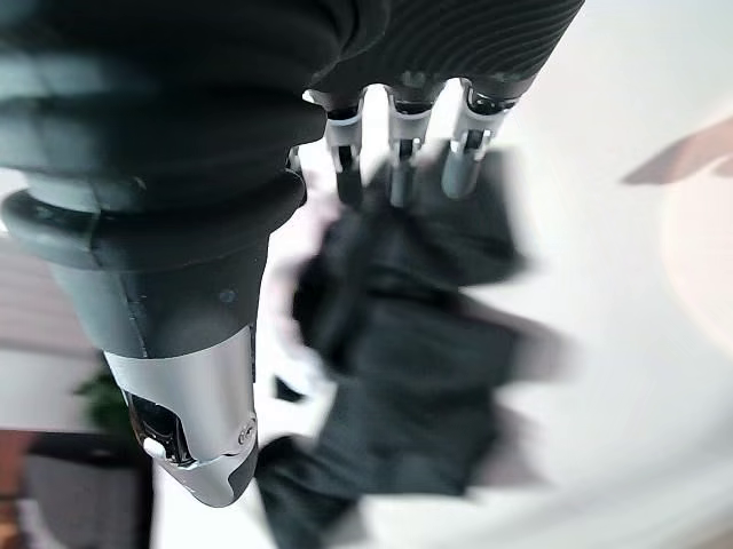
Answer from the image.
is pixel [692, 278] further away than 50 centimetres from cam No
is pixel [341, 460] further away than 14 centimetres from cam Yes
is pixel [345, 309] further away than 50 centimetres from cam No
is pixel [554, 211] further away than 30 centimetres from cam No
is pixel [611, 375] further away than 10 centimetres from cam Yes
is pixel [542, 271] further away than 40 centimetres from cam No
